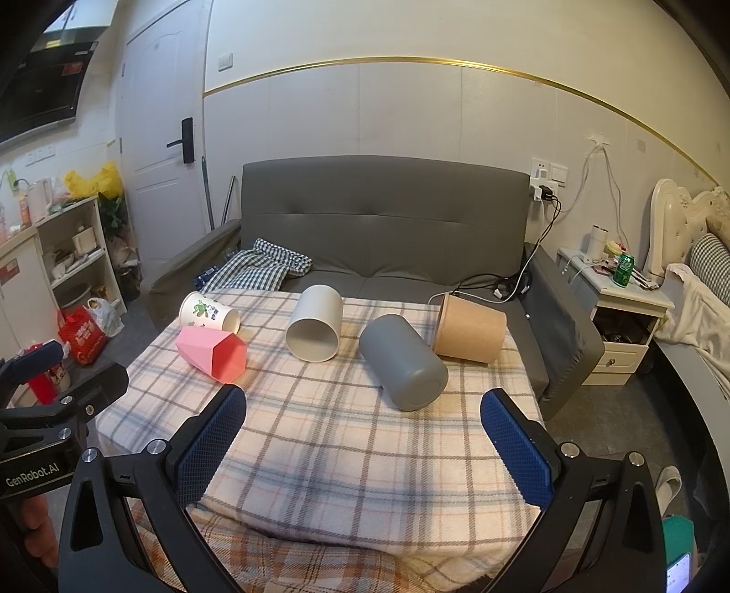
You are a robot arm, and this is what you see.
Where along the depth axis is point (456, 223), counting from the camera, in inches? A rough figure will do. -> About 37 in.
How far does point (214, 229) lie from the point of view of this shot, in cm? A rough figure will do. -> About 110 cm.
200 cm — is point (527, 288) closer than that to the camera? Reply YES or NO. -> YES.
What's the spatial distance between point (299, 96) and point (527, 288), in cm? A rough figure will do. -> About 117 cm.
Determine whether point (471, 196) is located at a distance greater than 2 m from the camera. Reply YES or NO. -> NO.
